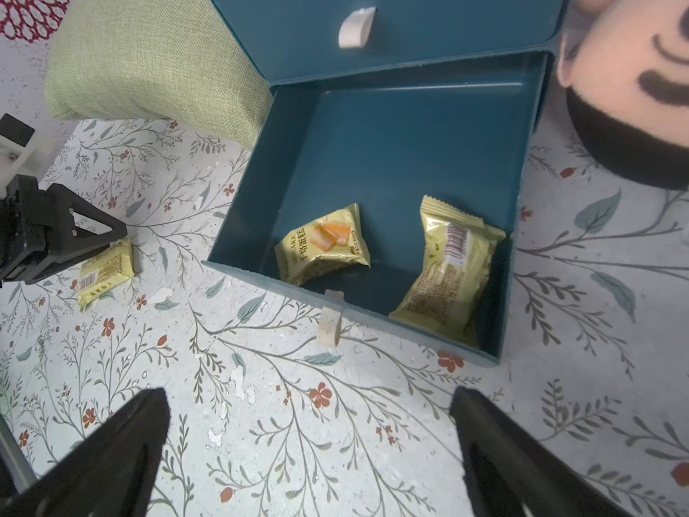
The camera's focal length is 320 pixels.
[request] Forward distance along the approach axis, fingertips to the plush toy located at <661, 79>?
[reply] 0.091 m.
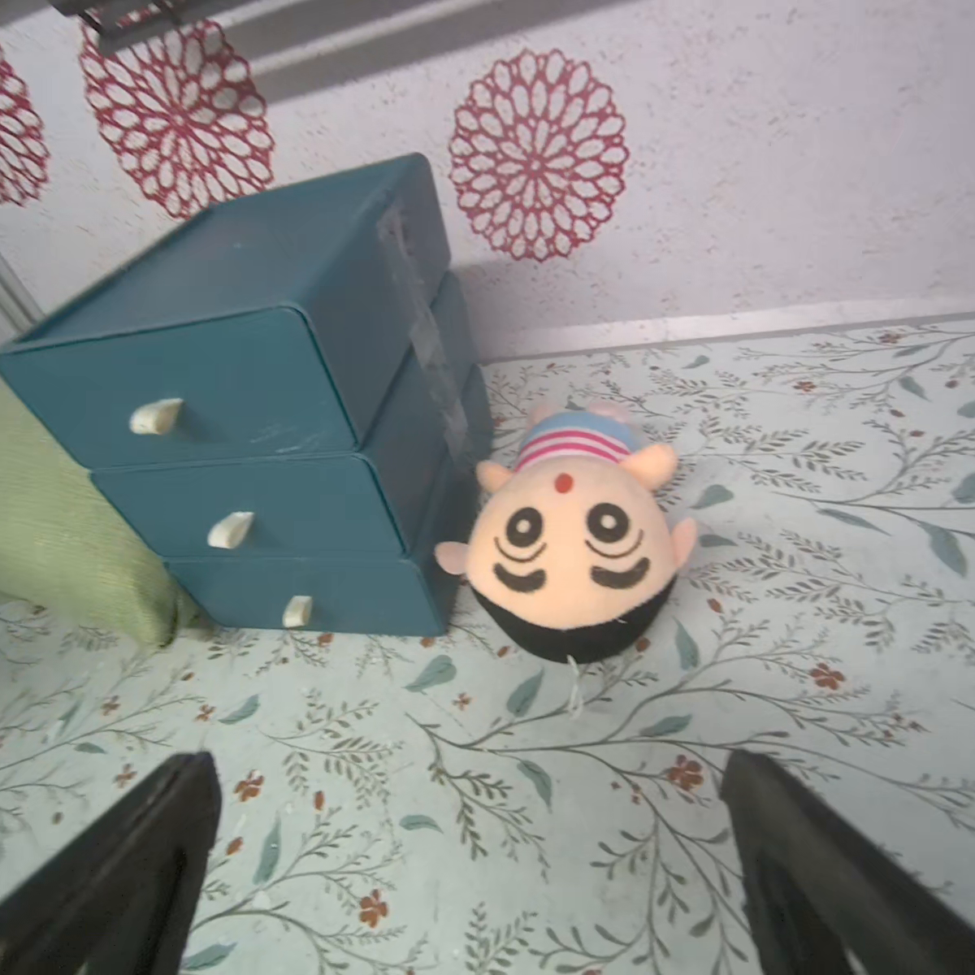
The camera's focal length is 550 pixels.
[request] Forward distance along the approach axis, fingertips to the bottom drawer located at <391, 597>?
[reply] 0.212 m.
